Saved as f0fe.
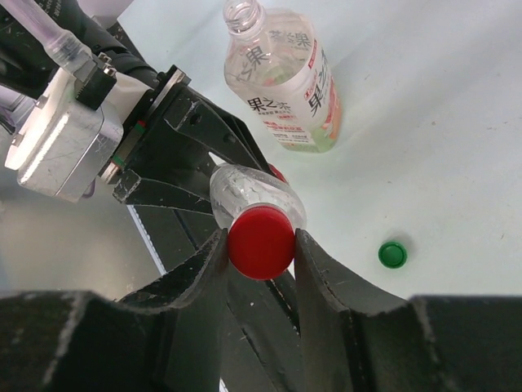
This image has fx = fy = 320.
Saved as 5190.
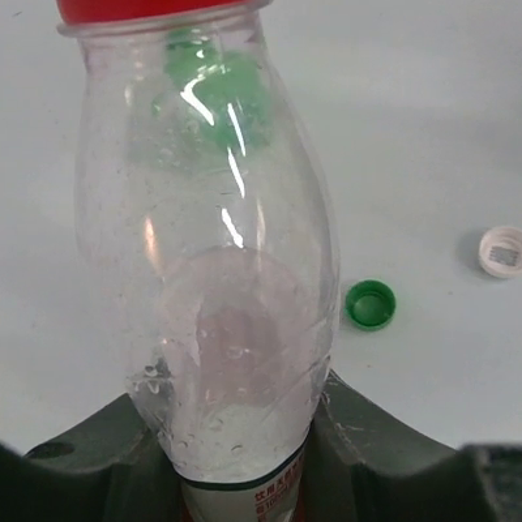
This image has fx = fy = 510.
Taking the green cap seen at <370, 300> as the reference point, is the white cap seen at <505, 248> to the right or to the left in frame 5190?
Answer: right
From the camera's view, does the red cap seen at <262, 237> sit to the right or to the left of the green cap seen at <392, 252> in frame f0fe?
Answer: left
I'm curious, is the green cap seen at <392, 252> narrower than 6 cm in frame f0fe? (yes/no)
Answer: yes
